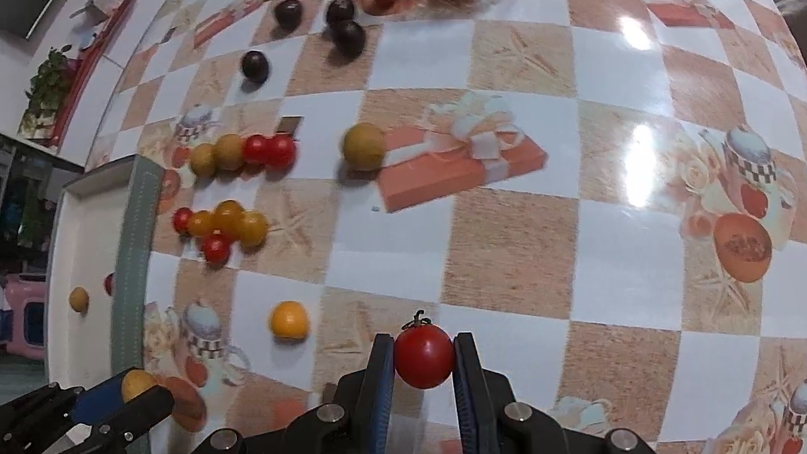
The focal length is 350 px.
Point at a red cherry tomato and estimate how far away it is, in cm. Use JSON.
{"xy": [425, 353], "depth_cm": 10.6}
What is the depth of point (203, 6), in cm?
29.1
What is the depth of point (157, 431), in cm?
21.0
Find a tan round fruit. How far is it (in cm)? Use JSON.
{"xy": [364, 140], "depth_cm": 18.0}
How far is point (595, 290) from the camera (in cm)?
16.5
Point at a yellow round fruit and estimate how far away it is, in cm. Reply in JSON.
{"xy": [287, 319], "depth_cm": 17.6}
